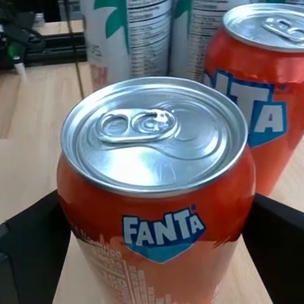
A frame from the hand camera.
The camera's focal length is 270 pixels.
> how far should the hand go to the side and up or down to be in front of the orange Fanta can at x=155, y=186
Jog 0.6 cm to the left and 2.4 cm up.
